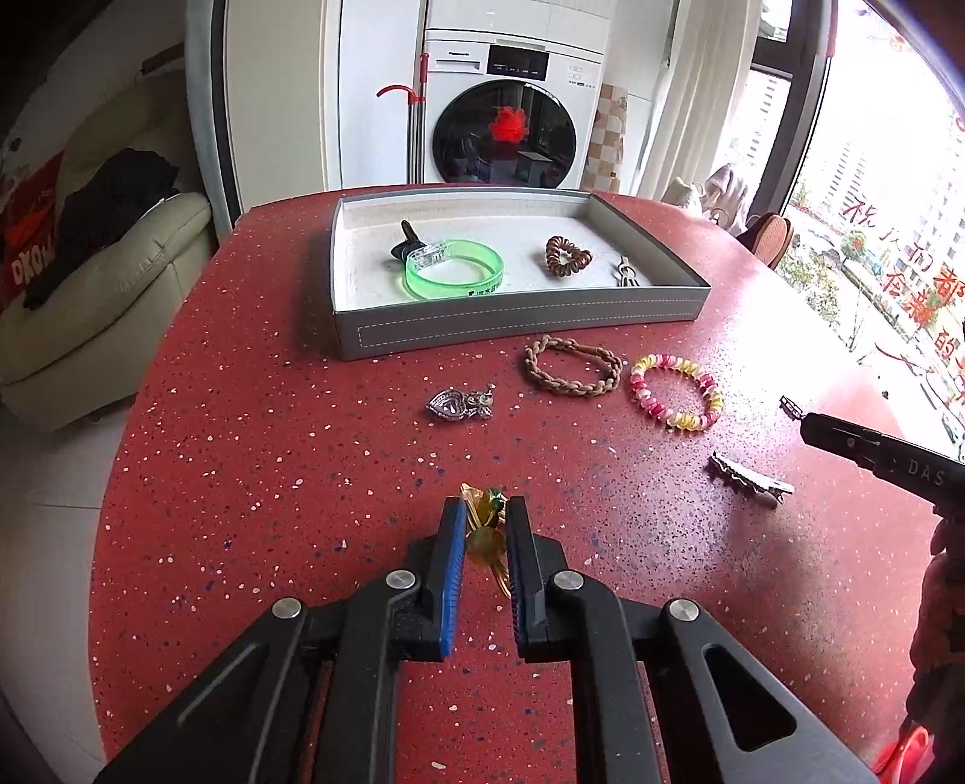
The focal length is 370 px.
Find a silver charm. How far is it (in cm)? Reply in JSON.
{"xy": [460, 404], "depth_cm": 19.6}
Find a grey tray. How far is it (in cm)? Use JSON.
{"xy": [518, 322], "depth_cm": 23.3}
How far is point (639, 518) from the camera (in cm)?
16.8
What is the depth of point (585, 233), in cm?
36.7
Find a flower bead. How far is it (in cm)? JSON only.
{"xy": [482, 540], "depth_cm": 11.8}
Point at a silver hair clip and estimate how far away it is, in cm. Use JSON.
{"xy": [751, 480], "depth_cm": 18.0}
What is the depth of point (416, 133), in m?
0.802
